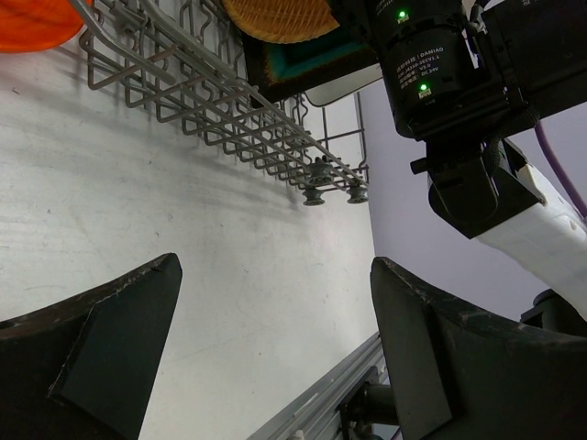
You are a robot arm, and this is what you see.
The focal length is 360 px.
teleop check: sideways distance from claw to the dish rack @ (133, 31)? Tell me briefly.

Around 11.2 centimetres left.

How far past the fingertips, in the pointing direction, is the dish rack @ (133, 31)? Tell me briefly.

Close to 19.9 centimetres.

Relative to my fingertips, how far to the side is the orange plate @ (33, 25)? Tell me briefly.

From here, 13.0 centimetres left.

Quick check: fingertips to the orange plate @ (33, 25), along the approach axis, how far? Tell me briefly.

11.9 centimetres from the fingertips.

